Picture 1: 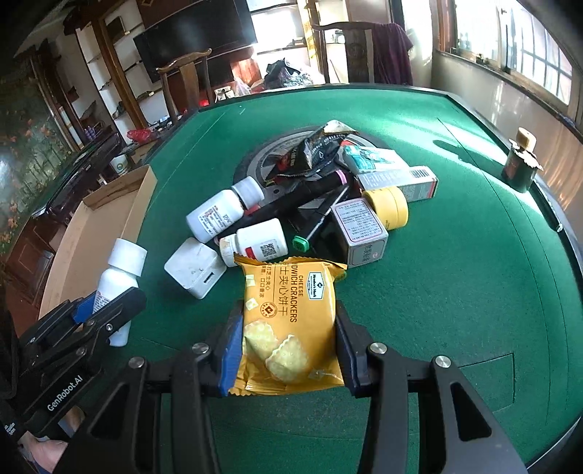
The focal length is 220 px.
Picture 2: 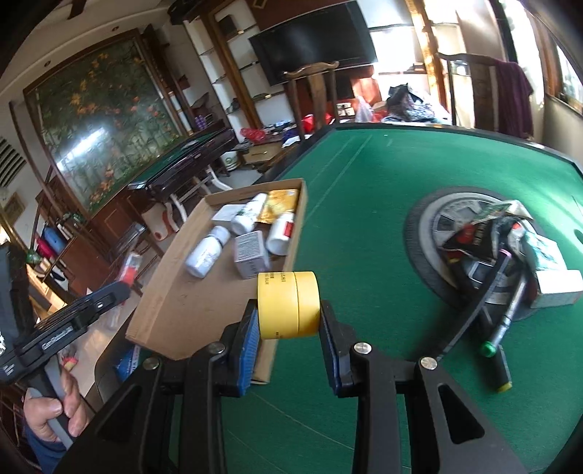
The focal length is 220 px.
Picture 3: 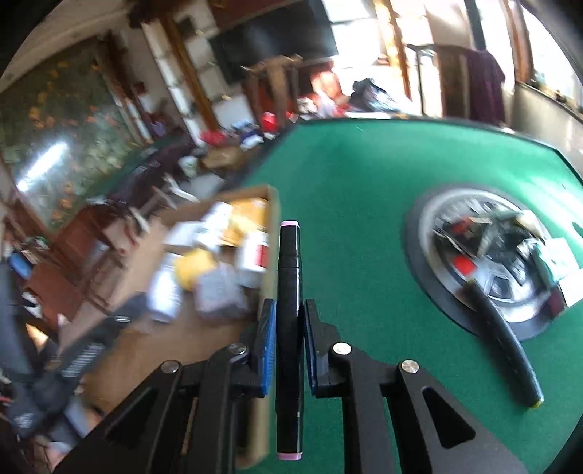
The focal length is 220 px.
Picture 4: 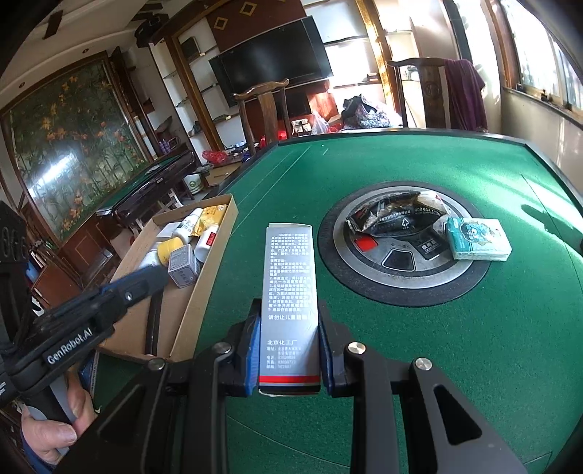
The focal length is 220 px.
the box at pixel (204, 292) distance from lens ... 25.6 centimeters
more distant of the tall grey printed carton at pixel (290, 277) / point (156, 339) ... Point (156, 339)
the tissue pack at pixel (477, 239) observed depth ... 17.5 centimeters
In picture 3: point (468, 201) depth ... 22.4 centimeters
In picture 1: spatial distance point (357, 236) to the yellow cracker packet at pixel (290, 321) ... 9.5 centimeters
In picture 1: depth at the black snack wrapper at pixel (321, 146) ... 26.9 centimeters
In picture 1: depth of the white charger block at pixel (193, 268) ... 19.5 centimeters
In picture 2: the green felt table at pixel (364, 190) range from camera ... 35.1 centimeters
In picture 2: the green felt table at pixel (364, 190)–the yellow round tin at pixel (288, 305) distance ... 29.7 centimeters
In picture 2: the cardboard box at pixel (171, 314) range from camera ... 27.7 centimeters
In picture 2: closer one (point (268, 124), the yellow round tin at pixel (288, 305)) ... The yellow round tin at pixel (288, 305)
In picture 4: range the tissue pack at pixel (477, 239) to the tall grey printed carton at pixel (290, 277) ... 20.8 centimeters
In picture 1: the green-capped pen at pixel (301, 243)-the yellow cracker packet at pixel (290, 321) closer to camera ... The yellow cracker packet
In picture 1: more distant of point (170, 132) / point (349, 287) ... Point (170, 132)
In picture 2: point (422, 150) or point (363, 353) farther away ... Point (422, 150)
